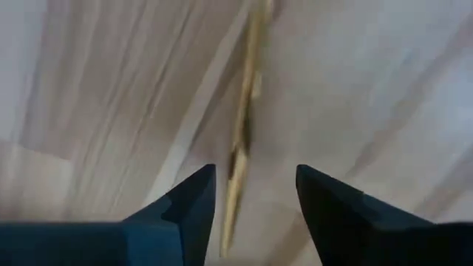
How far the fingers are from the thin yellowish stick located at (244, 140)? I estimate 0.8 in.
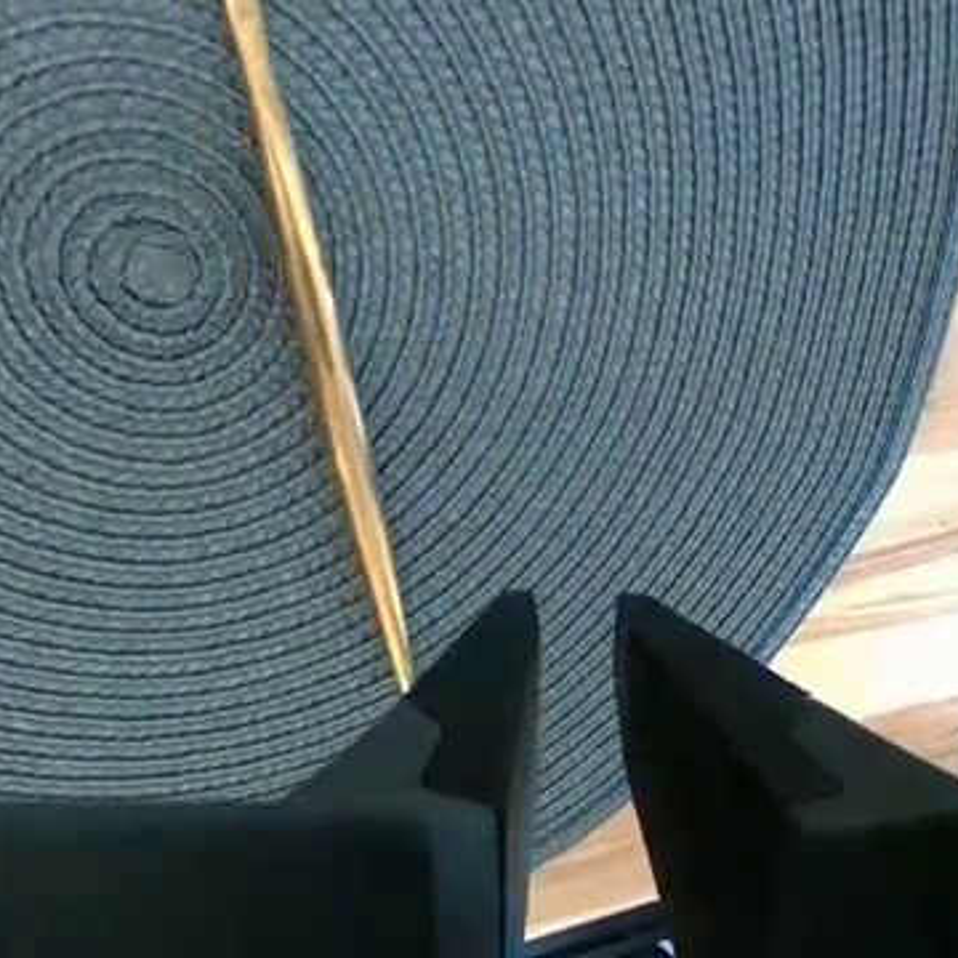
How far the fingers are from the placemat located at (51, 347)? I estimate 4.4 in.
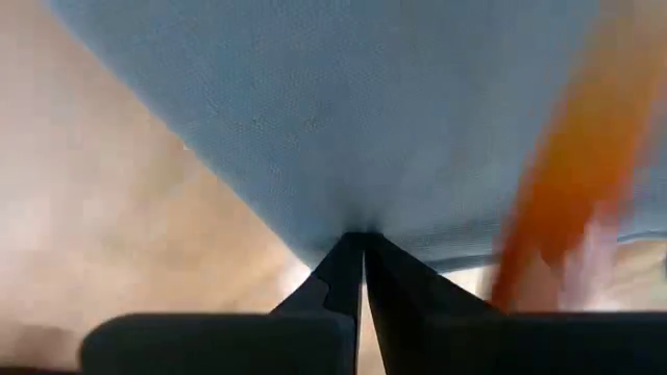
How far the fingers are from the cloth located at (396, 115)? I estimate 1.7 in.
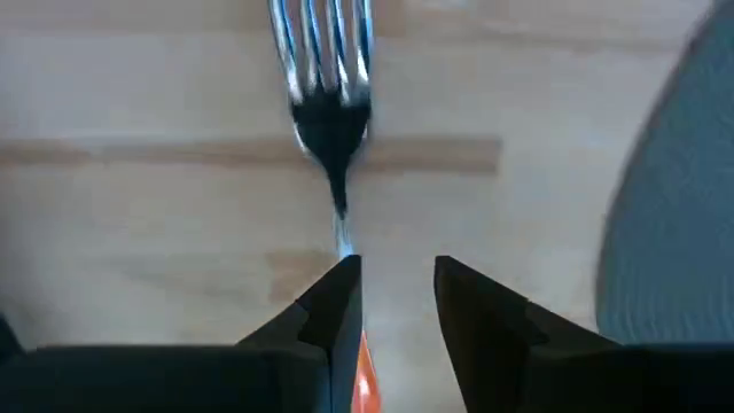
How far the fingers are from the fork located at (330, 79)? I estimate 2.4 in.
